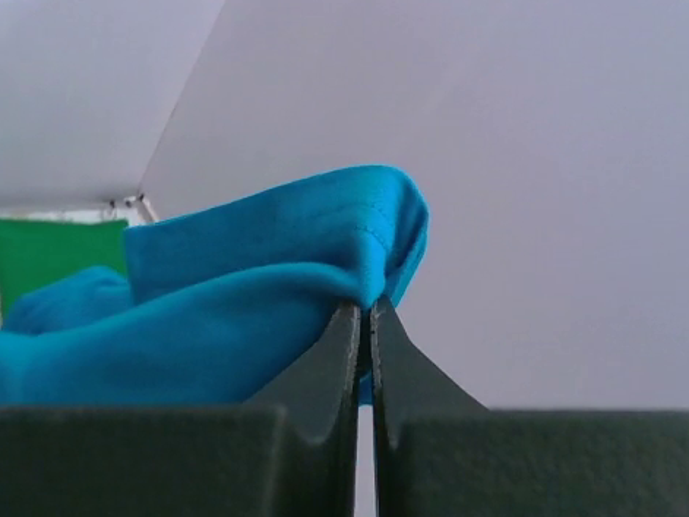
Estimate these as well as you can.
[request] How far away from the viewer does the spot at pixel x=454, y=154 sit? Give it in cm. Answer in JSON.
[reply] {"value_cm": 65.3}
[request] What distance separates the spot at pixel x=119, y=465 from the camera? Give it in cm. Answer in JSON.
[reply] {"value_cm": 3.3}
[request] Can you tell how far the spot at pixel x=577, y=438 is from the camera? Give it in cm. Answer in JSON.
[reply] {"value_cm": 3.3}
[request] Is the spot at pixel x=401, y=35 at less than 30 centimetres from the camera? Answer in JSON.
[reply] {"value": false}
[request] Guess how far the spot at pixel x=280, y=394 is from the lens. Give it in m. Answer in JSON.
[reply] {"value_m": 0.085}
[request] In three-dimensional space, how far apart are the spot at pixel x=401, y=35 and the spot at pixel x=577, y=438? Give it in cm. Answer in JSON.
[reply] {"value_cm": 70.3}
